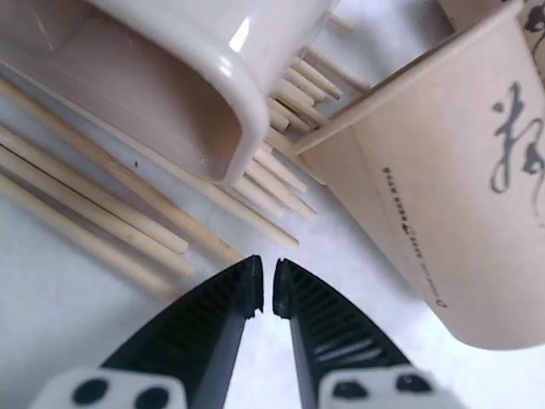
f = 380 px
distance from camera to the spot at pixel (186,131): 14.0 cm
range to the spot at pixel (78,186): 13.3 cm
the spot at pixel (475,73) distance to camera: 10.3 cm
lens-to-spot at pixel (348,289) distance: 15.3 cm
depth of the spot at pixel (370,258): 15.7 cm
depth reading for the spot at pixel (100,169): 13.7 cm
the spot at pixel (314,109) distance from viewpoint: 15.2 cm
